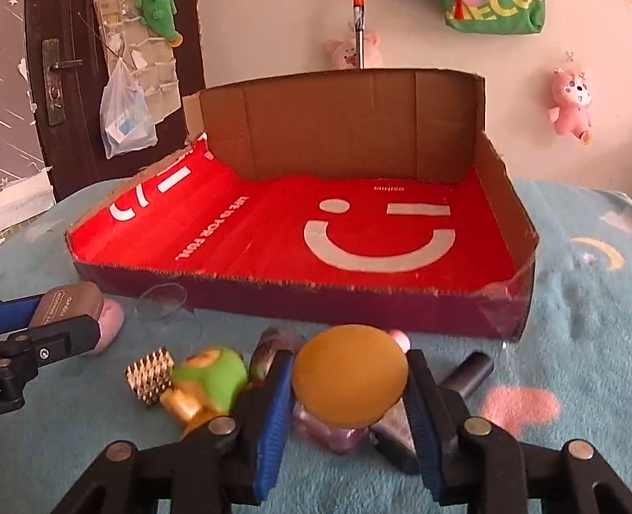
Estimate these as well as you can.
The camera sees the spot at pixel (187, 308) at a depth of 25.3 centimeters.
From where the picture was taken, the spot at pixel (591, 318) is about 19.0 centimeters away.
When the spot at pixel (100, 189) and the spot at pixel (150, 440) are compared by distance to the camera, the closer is the spot at pixel (150, 440).
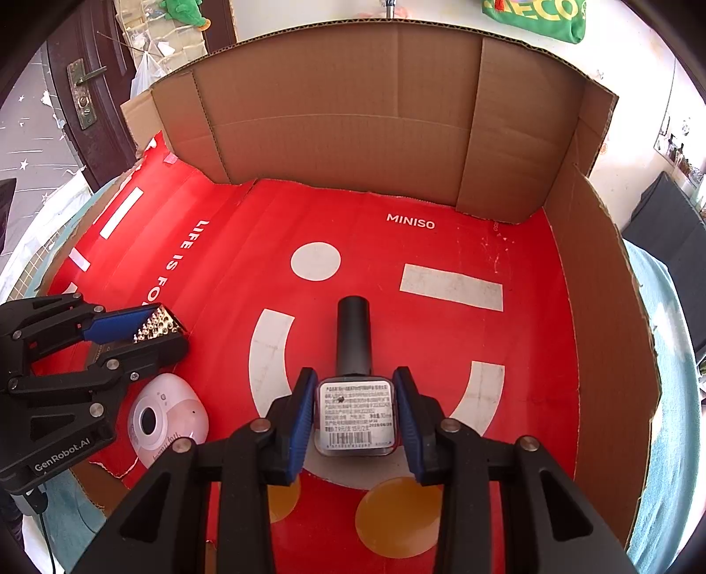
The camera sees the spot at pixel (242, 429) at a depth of 7.5 centimeters.
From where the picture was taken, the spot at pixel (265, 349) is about 13.7 centimeters away.
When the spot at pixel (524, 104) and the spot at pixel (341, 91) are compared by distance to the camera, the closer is the spot at pixel (524, 104).
